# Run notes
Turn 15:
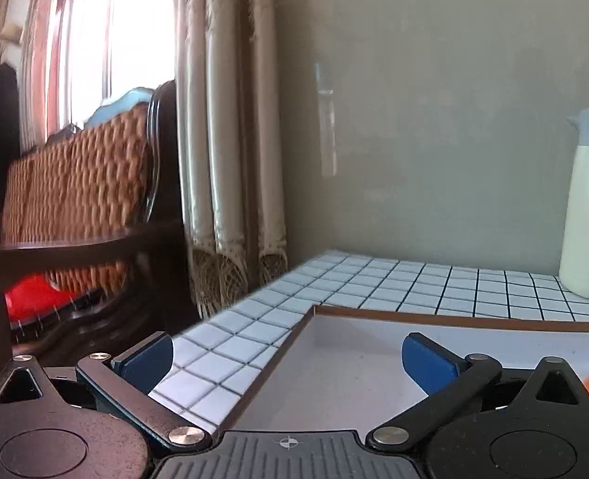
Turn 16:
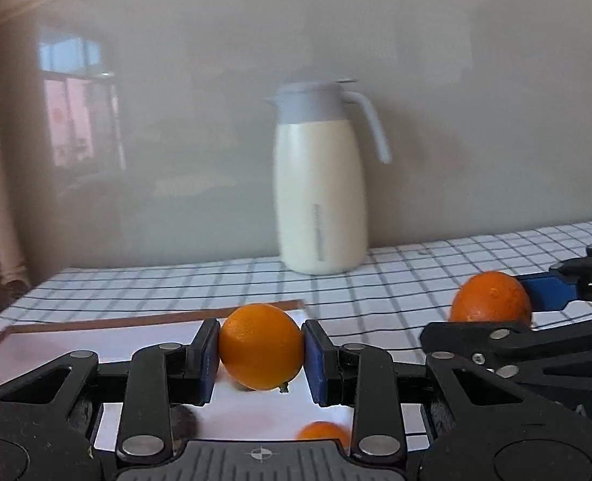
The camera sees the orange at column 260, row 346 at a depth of 13.3 centimeters.
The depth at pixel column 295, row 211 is 56.2 centimeters.
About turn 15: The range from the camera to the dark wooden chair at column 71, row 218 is 90.1 centimeters.
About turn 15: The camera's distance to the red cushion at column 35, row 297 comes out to 72.4 centimeters.
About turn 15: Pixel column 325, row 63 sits 62.7 centimeters from the camera.
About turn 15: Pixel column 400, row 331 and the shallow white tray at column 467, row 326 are 6.1 centimeters apart.
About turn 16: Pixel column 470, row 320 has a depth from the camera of 16.1 centimeters.
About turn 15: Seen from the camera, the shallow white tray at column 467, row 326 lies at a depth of 27.4 centimeters.
